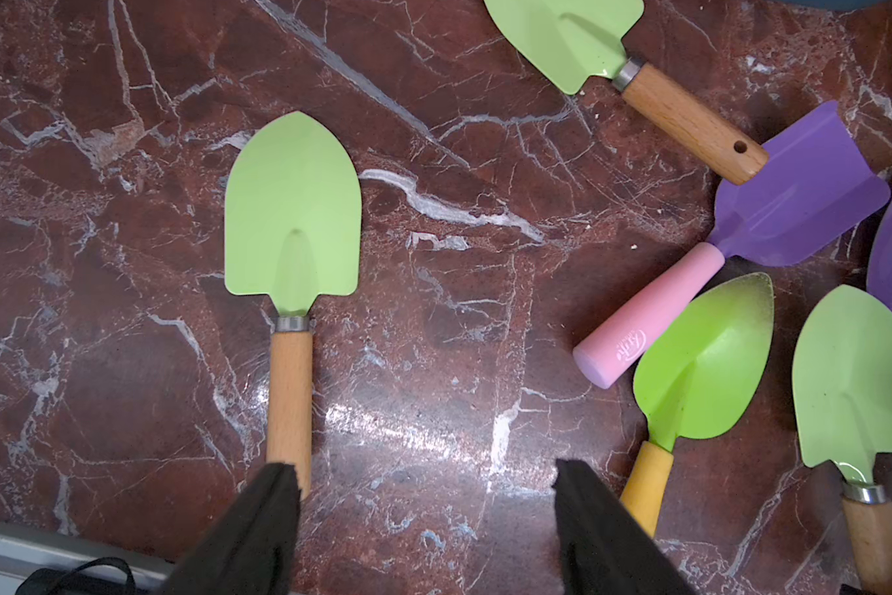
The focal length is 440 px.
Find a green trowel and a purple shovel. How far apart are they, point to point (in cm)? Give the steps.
Green trowel: at (559, 0), depth: about 25.6 cm
Purple shovel: at (817, 189), depth: about 26.2 cm
Offset across the image: about 18.6 cm
Depth offset = 26.2 - 25.6 = 0.6 cm
Total distance = sqrt(offset across the image^2 + depth offset^2) = sqrt(18.6^2 + 0.6^2) = 18.6 cm
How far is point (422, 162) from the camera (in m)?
0.26
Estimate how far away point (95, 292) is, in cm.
24.8
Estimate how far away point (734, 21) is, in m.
0.27
